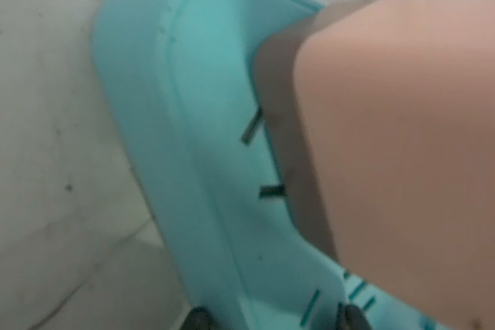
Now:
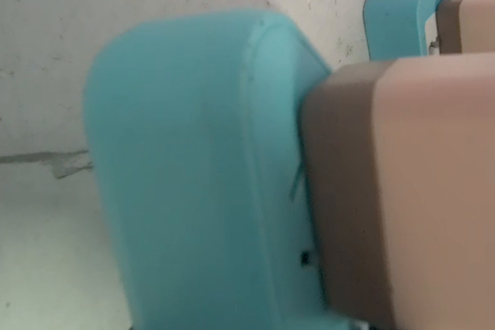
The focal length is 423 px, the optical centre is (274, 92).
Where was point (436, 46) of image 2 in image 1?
out of view
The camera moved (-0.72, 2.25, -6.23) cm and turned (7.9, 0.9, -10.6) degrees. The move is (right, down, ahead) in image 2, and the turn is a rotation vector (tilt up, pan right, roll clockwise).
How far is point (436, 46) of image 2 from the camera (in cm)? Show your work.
Same point in image 1: out of view, so can't triangulate
Depth by eye ≈ 23.9 cm
